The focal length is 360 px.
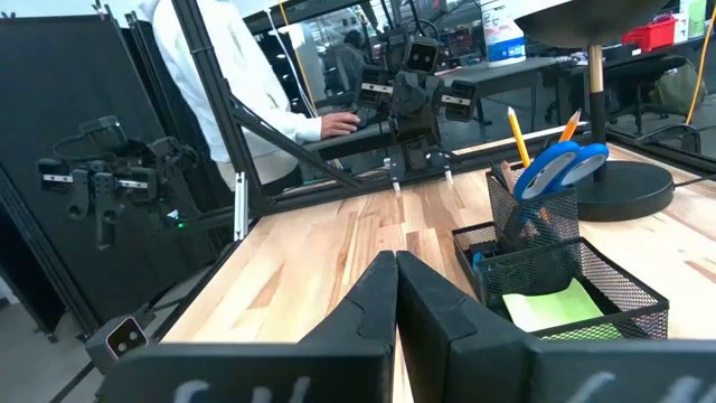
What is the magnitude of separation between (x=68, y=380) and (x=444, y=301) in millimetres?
2446

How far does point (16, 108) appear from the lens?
1.692m

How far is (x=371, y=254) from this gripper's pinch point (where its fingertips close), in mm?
408

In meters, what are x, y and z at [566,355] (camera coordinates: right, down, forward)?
(0.020, 0.015, 0.035)

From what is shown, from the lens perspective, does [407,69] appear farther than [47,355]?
No

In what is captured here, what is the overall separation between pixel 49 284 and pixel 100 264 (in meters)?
0.358

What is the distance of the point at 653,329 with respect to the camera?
24.5 centimetres

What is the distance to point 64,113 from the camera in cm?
185.6

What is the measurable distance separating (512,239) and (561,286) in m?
0.061

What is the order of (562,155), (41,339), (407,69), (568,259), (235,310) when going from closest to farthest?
(562,155)
(568,259)
(235,310)
(407,69)
(41,339)

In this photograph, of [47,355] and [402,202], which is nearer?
[402,202]

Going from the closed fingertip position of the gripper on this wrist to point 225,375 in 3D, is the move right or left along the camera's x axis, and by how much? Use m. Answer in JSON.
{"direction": "left", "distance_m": 0.024}

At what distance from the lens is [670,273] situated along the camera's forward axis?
33.6 cm

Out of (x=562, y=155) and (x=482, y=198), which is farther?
(x=482, y=198)

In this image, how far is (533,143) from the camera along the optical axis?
0.767 meters

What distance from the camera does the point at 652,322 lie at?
24.4 cm

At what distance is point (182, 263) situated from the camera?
8.117 ft

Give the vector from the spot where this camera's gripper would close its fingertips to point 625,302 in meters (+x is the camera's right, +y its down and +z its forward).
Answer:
(0.199, 0.061, 0.178)

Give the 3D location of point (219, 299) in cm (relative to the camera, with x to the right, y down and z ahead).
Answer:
(-19.8, 13.2, 49.9)

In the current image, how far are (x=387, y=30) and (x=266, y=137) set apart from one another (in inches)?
12.33

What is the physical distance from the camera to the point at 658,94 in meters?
3.068

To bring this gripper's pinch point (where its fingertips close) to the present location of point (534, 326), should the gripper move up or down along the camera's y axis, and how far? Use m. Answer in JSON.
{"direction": "down", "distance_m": 0.087}

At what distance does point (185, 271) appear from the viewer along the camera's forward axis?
2.497m

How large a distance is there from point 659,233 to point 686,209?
0.213 ft

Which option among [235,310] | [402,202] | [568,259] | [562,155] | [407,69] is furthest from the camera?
[402,202]

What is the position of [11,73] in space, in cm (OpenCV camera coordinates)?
(-163.7, -60.5, 168.0)

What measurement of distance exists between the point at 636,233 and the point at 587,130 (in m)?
0.413
